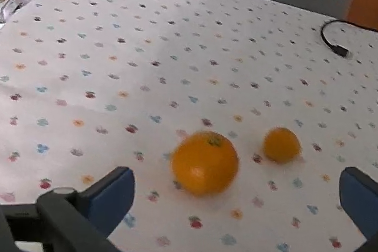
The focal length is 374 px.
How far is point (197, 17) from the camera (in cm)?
41.9
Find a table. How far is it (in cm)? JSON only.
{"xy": [93, 60], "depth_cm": 29.5}
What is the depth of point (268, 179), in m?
0.245
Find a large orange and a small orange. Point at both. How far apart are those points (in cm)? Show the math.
Large orange: at (204, 162), depth: about 20.5 cm
Small orange: at (281, 145), depth: about 25.7 cm
Offset across the image: about 4.9 cm
Depth offset = 25.7 - 20.5 = 5.2 cm
Straight-line distance = sqrt(offset across the image^2 + depth offset^2) = sqrt(4.9^2 + 5.2^2) = 7.1 cm
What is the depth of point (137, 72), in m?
0.301
